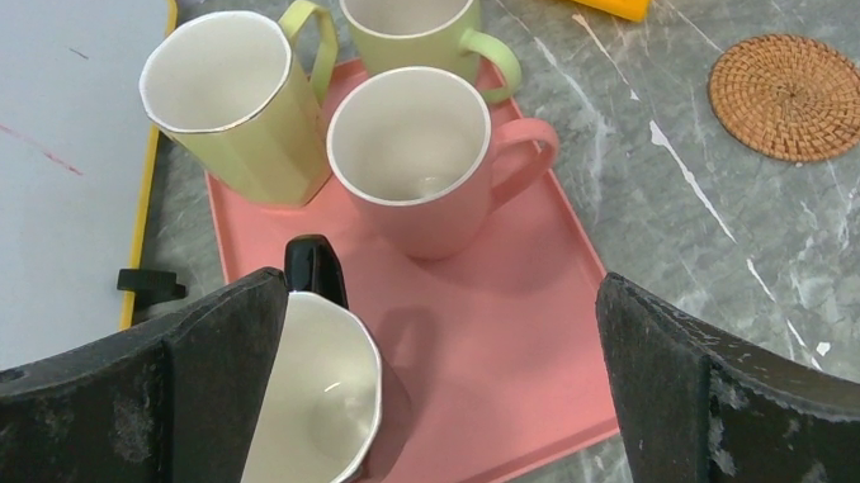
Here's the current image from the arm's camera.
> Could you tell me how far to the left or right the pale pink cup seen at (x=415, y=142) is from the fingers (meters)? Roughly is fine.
0.02 m to the left
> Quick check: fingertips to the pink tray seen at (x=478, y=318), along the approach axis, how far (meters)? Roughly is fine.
Approximately 0.08 m
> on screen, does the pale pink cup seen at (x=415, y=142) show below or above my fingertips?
Above
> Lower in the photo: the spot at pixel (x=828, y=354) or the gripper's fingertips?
The spot at pixel (x=828, y=354)
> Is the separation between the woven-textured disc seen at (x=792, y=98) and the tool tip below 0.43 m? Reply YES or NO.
YES
